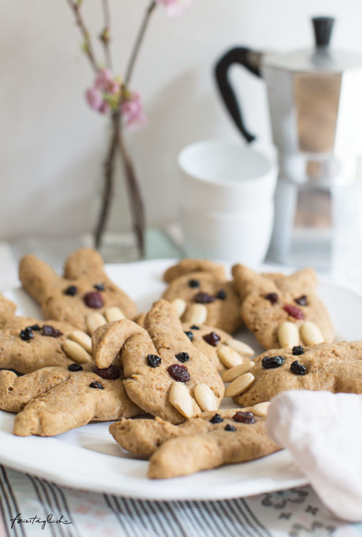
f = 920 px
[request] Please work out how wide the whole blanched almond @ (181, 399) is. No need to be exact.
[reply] 1 cm
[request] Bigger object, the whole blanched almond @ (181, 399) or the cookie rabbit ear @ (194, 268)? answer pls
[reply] The cookie rabbit ear
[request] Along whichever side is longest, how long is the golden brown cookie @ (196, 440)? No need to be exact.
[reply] 8 cm
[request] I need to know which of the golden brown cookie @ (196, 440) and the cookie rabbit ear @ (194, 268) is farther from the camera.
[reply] The cookie rabbit ear
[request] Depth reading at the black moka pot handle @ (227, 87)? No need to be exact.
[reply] 77 cm
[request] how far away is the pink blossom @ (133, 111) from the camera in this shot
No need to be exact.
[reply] 73 cm
